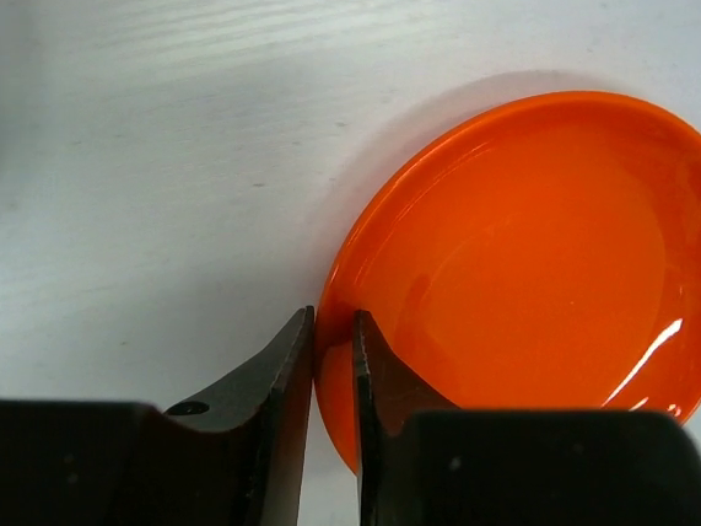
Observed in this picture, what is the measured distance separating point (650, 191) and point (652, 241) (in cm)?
1.9

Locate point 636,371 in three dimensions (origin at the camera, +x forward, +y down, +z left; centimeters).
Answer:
(18.4, 4.2, -11.1)

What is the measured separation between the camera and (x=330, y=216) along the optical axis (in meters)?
0.15

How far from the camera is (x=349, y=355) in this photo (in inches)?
6.19

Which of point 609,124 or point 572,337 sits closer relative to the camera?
point 609,124

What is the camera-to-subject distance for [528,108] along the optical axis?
139mm

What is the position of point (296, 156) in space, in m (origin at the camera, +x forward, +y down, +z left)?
(0.138, -0.030, 0.015)

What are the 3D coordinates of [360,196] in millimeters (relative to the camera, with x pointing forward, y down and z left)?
(145, -20, -3)

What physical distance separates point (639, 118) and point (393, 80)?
7.6 centimetres

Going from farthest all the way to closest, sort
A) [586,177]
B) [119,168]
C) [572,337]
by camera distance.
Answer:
[572,337] > [586,177] > [119,168]

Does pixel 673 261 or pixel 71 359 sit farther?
pixel 673 261

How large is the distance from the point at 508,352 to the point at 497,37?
10.3 cm

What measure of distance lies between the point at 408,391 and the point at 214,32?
10.2 centimetres

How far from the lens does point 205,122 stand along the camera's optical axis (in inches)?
5.17

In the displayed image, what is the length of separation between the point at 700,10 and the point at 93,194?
18.5cm

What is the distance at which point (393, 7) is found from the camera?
12.9 cm

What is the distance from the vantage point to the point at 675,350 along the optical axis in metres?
0.18

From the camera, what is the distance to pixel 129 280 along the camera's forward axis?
14.3 centimetres

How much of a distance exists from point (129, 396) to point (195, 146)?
0.08 meters

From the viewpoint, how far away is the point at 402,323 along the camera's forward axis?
0.16m

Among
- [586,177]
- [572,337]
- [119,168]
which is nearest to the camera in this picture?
[119,168]

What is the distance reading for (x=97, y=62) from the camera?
0.12 metres

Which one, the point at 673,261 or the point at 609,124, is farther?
the point at 673,261
